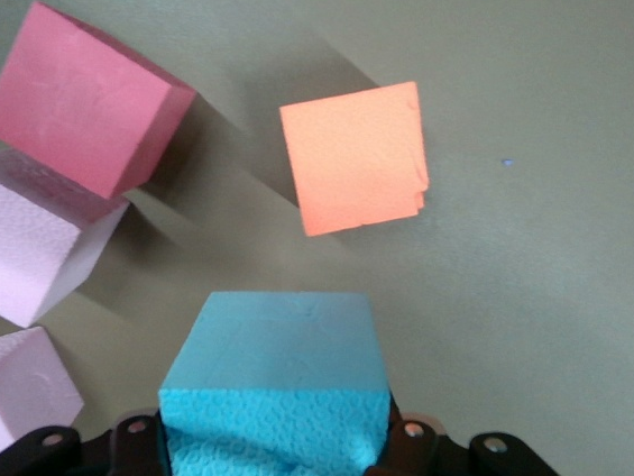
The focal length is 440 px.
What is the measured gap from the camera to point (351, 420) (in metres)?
0.113

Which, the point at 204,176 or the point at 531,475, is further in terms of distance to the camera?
the point at 204,176

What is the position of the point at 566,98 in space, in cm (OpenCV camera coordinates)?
(14.4, -8.1, 25.1)

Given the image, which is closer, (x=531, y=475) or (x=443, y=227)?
(x=531, y=475)

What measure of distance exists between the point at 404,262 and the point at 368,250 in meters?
0.024

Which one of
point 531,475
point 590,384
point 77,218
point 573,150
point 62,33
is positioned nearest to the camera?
point 531,475

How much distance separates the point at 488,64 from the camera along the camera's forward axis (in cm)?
24.3

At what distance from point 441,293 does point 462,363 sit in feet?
0.182

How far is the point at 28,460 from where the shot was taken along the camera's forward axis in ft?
0.317

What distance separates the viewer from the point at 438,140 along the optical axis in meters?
0.254

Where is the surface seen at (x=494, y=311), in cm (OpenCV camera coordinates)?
(11.7, 4.9, 28.8)

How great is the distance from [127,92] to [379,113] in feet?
0.353

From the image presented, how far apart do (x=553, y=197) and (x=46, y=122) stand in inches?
10.86

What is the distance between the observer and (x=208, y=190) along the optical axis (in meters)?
0.254

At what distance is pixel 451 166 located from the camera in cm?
25.8

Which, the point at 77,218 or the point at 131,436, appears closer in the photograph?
the point at 131,436

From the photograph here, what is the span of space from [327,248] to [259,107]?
92mm

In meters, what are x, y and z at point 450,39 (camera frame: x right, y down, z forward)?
(0.073, -0.109, 0.238)

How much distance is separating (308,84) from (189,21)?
0.070 m

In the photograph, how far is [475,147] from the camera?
0.256 m

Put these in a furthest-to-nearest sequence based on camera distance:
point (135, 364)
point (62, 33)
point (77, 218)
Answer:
point (135, 364), point (77, 218), point (62, 33)

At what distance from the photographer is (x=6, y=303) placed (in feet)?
0.661

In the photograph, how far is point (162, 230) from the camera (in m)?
0.259
